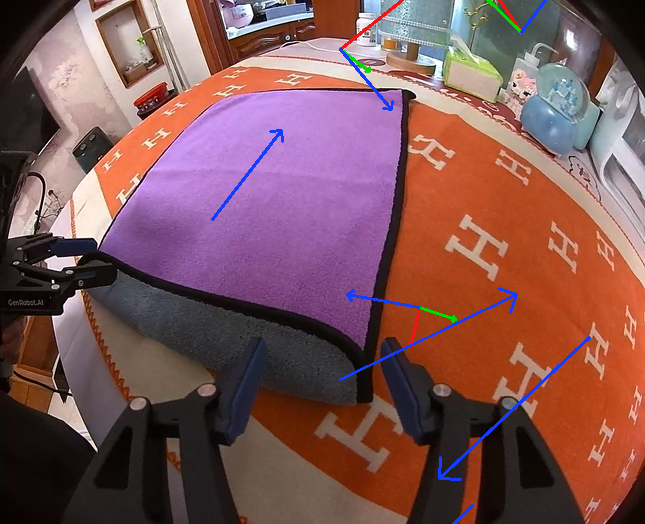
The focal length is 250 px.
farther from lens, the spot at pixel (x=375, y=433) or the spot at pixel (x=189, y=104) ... The spot at pixel (x=189, y=104).
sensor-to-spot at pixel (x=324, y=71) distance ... 312 mm.
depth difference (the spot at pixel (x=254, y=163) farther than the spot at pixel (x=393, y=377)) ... 111 mm.
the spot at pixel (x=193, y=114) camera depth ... 288 mm.
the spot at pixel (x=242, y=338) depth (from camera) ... 132 mm.
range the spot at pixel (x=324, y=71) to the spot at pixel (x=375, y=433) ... 481 mm.
